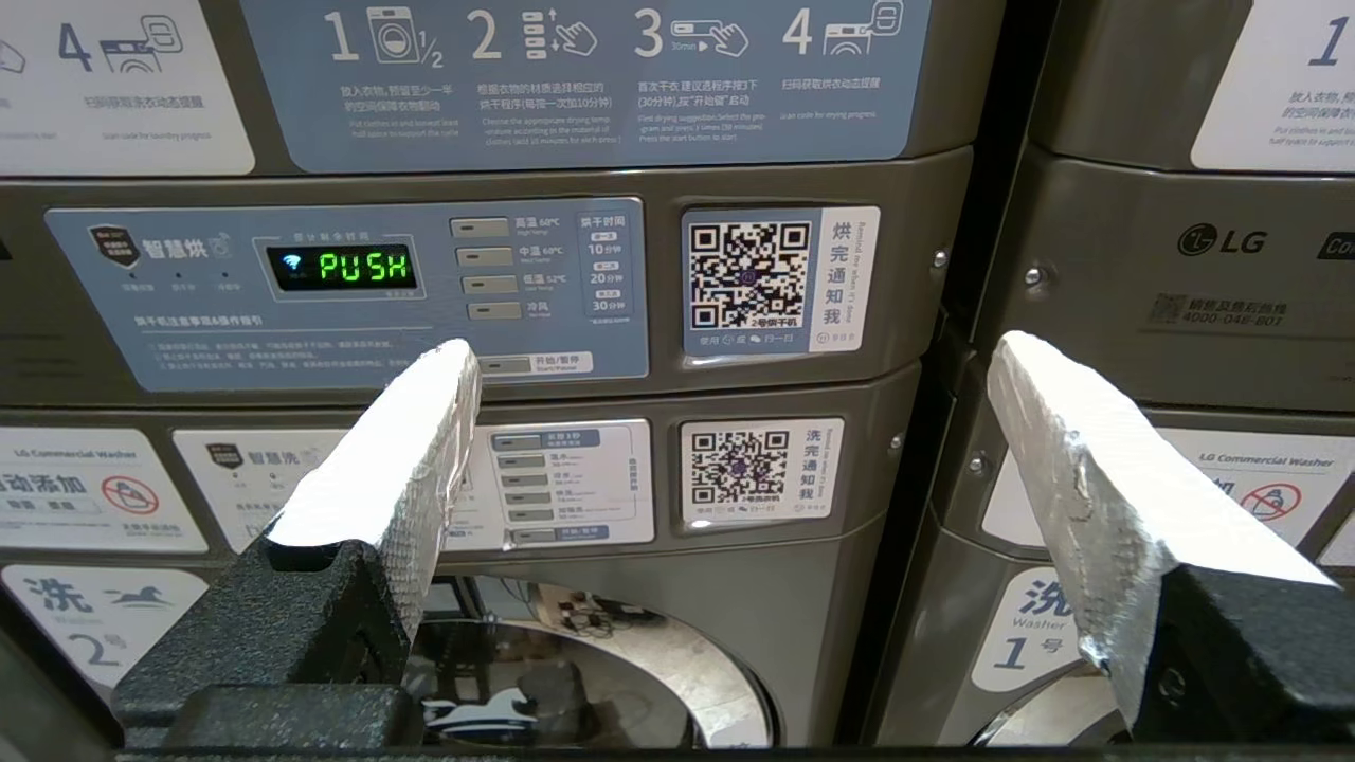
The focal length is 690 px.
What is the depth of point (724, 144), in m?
0.318
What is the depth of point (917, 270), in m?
0.374
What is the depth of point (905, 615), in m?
0.568
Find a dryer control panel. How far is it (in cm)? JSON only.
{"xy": [350, 287], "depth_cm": 34.9}
